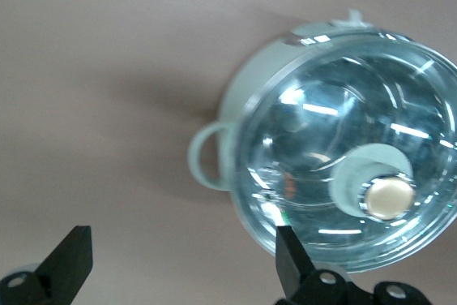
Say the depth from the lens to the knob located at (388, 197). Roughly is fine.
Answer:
Roughly 23cm from the viewpoint.
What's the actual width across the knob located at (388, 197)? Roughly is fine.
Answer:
Somewhere near 4cm.
